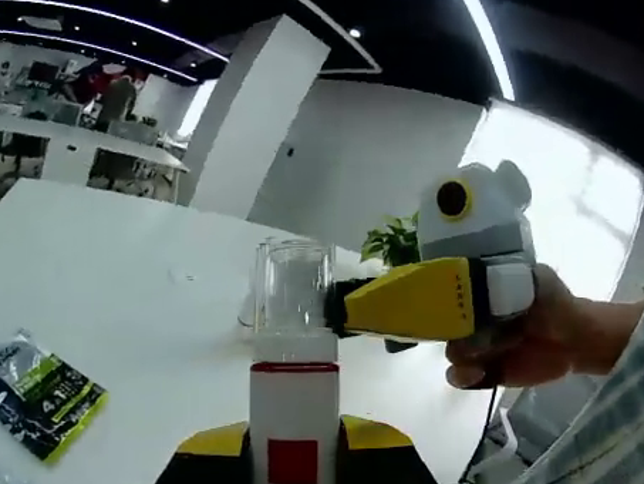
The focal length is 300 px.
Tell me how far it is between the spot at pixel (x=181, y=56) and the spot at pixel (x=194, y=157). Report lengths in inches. 137.6 in.
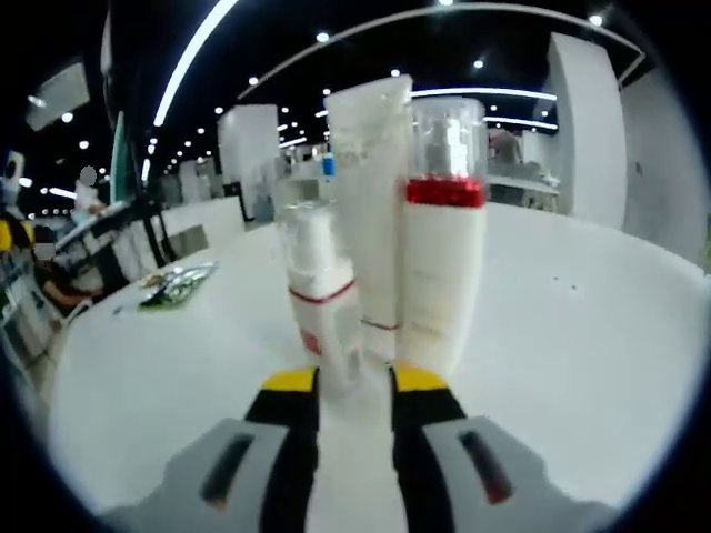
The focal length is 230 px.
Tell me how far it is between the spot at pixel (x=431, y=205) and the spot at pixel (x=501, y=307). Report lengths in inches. 6.7 in.
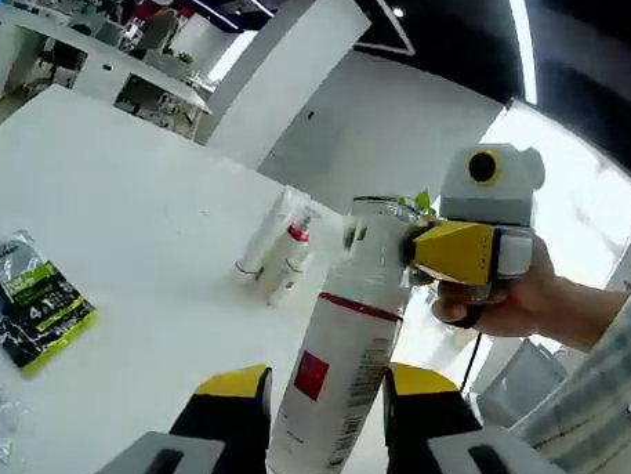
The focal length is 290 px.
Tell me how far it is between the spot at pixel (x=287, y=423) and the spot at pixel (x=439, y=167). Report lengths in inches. 111.1 in.
